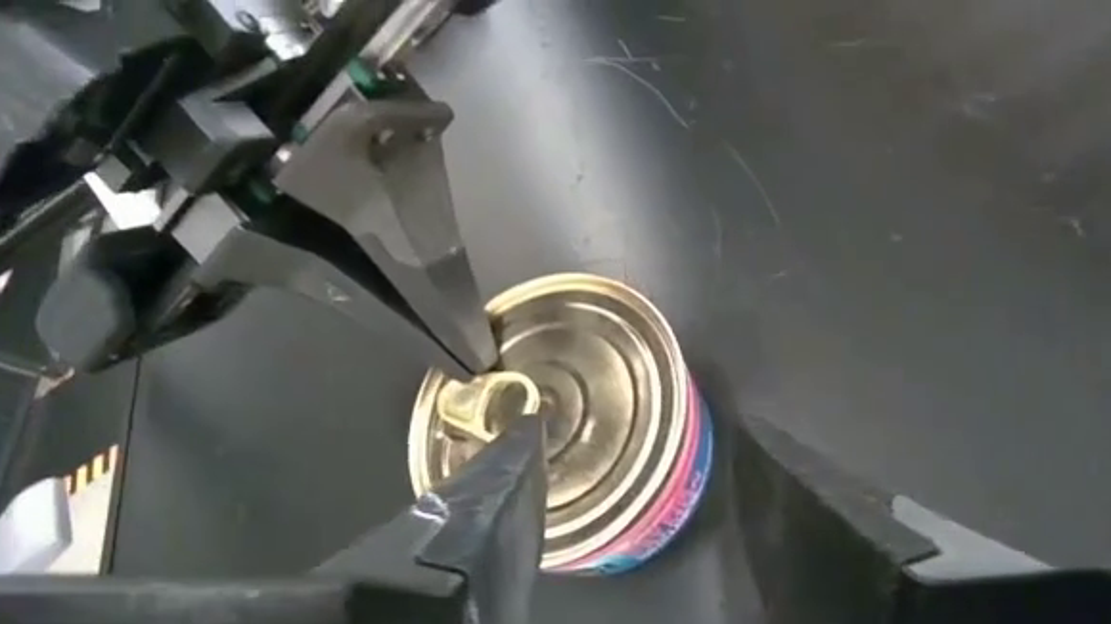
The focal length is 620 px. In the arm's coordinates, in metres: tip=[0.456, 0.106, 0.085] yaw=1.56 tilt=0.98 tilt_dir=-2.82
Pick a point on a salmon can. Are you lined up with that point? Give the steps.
Salmon can: pixel (592, 372)
Where the gripper would land if lowered straight down: (768, 545)
Gap right in the picture ≈ -0.032 m
Gap up in the picture ≈ 0.041 m
Picture right, in the arm's axes = (cos(yaw), sin(yaw)) = (cos(1.56), sin(1.56)) = (0.011, 1.000)
Picture up, in the arm's axes = (-sin(yaw), cos(yaw)) = (-1.000, 0.011)
Move = gap right × picture right + gap up × picture up = -0.032 × (0.011, 1.000) + 0.041 × (-1.000, 0.011) = (-0.041, -0.032) m
New position = tip + move = (0.456, 0.106) + (-0.041, -0.032) = (0.415, 0.074) m
Length of the move = √((-0.041)² + (-0.032)²) = 0.052 m
Lined up (within 0.02 m)? 0.052 ≥ 0.02, so no
